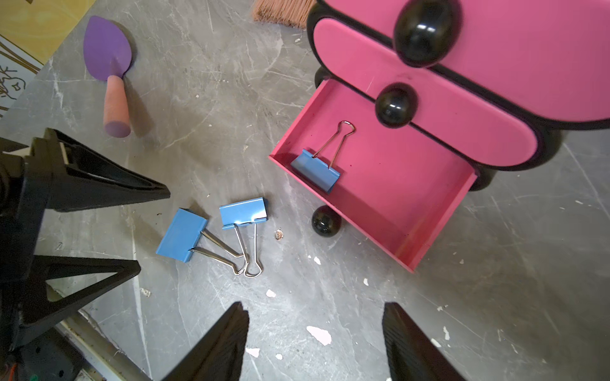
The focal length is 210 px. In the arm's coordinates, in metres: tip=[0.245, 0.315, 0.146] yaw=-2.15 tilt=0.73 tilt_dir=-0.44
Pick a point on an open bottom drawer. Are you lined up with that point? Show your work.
Open bottom drawer: pixel (396, 191)
Going straight down, the gripper lands at: (327, 277)
Gap right in the picture ≈ 0.076 m
Gap up in the picture ≈ 0.085 m
Picture right, in the arm's axes = (cos(yaw), sin(yaw)) = (cos(-2.15), sin(-2.15)) = (-0.547, -0.837)
Picture up, in the arm's axes = (-sin(yaw), cos(yaw)) = (0.837, -0.547)
Move = gap right × picture right + gap up × picture up = 0.076 × (-0.547, -0.837) + 0.085 × (0.837, -0.547) = (0.030, -0.110) m
New position = tip + move = (0.245, 0.315) + (0.030, -0.110) = (0.275, 0.205) m
Length of the move = √(0.030² + (-0.110)²) = 0.114 m
Lined up (within 0.02 m)? 0.114 ≥ 0.02, so no
